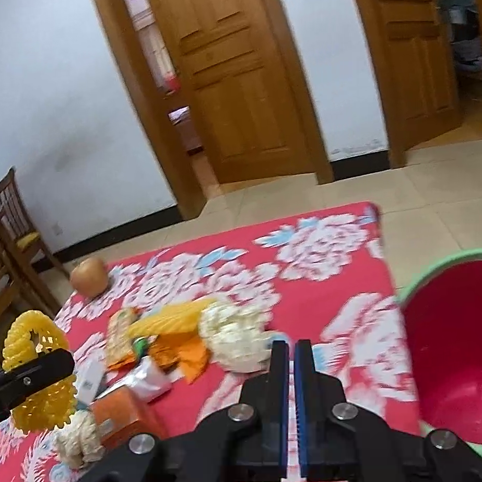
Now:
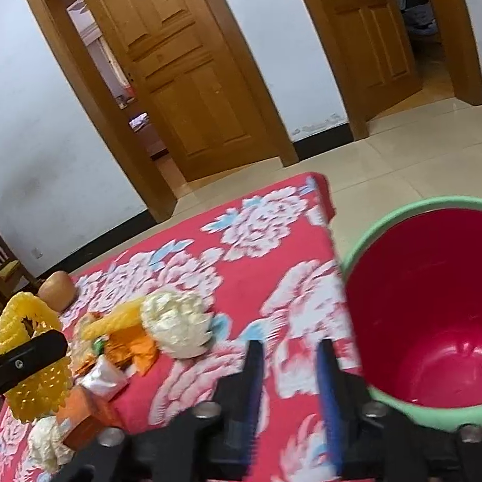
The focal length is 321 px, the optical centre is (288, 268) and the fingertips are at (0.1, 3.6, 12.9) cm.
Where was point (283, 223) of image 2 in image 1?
[344, 251]
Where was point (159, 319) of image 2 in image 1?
[220, 330]
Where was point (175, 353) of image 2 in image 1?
[231, 366]
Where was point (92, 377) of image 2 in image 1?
[135, 378]
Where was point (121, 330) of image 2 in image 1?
[172, 334]
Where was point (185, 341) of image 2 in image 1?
[247, 356]
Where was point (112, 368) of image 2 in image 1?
[157, 371]
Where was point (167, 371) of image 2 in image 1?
[218, 383]
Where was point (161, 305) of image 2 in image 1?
[223, 317]
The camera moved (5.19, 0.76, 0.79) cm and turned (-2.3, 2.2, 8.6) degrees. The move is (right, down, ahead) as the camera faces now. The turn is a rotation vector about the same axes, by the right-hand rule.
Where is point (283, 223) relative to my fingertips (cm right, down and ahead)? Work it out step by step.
Match in image 1: (344, 251)
Lens distortion: small
With the camera's turn undone = (344, 251) rotated by (2.3, -2.2, -8.6) degrees = (327, 231)
Disparity in x = 327 - 283 = 44 px
Pixels from centre = 327 - 288 = 39 px
Depth = (focal length * move right - pixels from centre * move ahead) / disparity = (321 * 5.19 - 39 * 0.79) / 44 = (1665.99 - 30.81) / 44 = 1635.18 / 44 = 37.2 cm
Right of the camera = (x - centre x) * depth / focal length = (283 - 288) * 37.2 / 321 = -0.6 cm
Down from the camera = (y - centre y) * depth / focal length = (223 - 268) * 37.2 / 321 = -5.2 cm
From the fingertips = (right, down, depth) - fingertips = (-0.6, -5.2, 37.2) - (0.1, 3.6, 12.9) = (-0.7, -8.8, 24.3) cm
If I closed now, would that point be between the fingertips? no
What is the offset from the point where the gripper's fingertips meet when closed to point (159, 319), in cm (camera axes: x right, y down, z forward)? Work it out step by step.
Match in image 1: (220, 330)
Lens distortion: too large to triangulate
Depth by eye: about 26.1 cm
Right of the camera: about -11.3 cm
Down from the camera: about 4.4 cm
From the fingertips = (right, down, depth) - fingertips = (-11.3, 4.4, 26.1) - (0.1, 3.6, 12.9) = (-11.4, 0.8, 13.2) cm
If I closed now, would that point be between the fingertips? no
